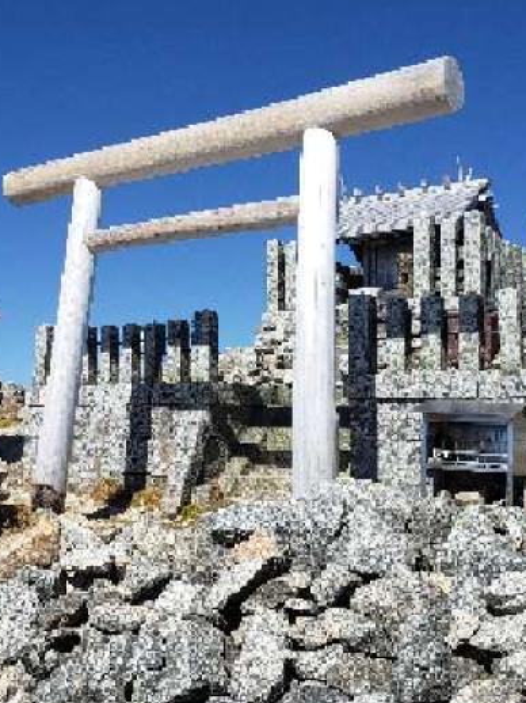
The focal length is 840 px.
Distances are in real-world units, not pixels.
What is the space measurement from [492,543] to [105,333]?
8.03m

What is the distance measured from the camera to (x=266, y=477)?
1157 cm

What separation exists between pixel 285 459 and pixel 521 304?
390 cm

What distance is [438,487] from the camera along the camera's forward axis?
1031cm

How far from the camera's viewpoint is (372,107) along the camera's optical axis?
30.6 feet

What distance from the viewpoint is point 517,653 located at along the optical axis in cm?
562

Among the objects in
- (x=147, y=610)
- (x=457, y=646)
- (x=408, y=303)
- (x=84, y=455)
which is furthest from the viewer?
(x=84, y=455)

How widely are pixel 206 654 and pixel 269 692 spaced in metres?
0.56

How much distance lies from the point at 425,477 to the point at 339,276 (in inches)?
649

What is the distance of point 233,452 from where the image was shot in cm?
1240

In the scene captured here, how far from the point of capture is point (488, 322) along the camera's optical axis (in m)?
10.5

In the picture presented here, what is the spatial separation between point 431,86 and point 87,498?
23.3ft

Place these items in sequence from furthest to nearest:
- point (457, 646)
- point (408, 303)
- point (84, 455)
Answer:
point (84, 455)
point (408, 303)
point (457, 646)

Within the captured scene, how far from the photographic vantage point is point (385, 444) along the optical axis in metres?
10.6

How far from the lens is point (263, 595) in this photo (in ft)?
22.5

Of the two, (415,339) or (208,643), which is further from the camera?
(415,339)

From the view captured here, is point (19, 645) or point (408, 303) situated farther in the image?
point (408, 303)

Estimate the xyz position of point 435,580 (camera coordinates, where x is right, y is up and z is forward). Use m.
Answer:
(1.35, -1.78, 6.80)

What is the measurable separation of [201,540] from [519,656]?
128 inches

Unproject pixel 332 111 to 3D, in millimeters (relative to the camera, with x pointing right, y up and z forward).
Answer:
(807, 2768, 9599)

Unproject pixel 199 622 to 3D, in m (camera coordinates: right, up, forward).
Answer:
(-0.49, -2.06, 6.54)

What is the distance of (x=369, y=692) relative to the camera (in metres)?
5.74

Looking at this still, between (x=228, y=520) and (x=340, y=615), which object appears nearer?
(x=340, y=615)
